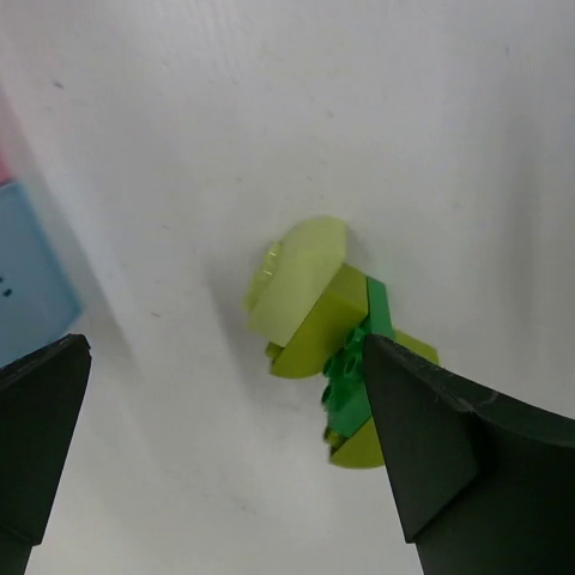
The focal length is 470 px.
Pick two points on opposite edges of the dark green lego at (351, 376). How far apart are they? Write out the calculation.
Physical span ≈ 7.0 cm
Edges: (332, 445), (379, 282)
Span in pixels = √((379 − 332)² + (445 − 282)²) = 170 px
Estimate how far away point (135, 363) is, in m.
0.26
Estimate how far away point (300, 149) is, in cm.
18.2
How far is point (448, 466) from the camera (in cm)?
9.0
